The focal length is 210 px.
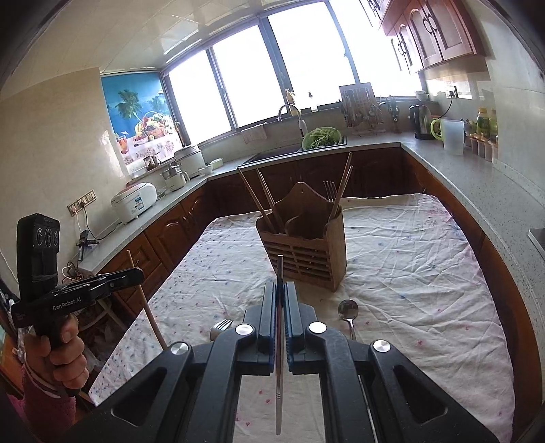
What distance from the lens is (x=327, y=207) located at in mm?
354

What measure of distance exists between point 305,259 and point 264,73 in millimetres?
2064

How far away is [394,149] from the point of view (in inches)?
41.48

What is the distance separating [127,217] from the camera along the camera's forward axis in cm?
117.9

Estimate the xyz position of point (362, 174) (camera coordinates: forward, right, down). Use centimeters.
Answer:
(122.2, 54.7, -37.4)

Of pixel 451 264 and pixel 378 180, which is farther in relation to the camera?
pixel 378 180

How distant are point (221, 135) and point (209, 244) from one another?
5.977 ft

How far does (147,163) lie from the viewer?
5.371ft

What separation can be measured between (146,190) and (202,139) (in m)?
1.232

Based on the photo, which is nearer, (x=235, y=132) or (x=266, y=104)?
(x=266, y=104)

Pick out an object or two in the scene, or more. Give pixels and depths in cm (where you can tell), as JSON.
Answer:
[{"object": "spoon", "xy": [347, 312], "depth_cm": 30.9}, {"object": "wooden utensil holder", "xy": [306, 248], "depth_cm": 35.5}, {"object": "metal chopstick", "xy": [279, 357]}, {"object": "fork", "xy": [220, 326]}, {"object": "rice cooker", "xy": [135, 201], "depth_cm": 119.1}]

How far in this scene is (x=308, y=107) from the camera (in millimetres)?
1649

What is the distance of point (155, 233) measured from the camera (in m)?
1.132

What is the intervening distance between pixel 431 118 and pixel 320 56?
118.2 centimetres

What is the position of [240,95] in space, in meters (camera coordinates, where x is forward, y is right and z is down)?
(1.825, -0.380, -1.443)

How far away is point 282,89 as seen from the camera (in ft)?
5.448

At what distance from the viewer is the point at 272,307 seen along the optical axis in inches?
3.62

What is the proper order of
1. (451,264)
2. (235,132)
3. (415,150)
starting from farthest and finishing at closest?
(235,132) → (415,150) → (451,264)
